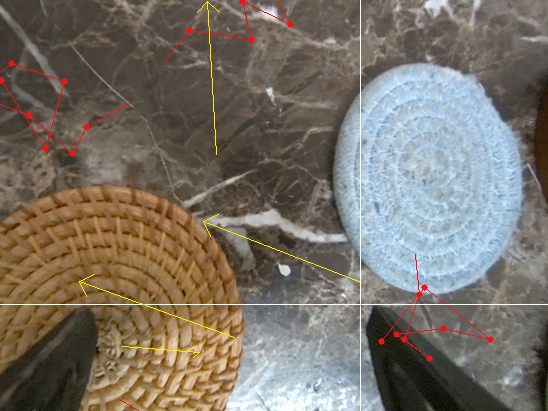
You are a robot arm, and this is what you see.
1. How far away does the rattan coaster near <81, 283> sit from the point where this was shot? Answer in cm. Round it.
10 cm.
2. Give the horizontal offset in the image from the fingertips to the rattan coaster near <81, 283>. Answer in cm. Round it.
Left: 5 cm.
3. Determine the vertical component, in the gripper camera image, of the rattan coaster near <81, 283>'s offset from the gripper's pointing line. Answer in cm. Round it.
Up: 1 cm.
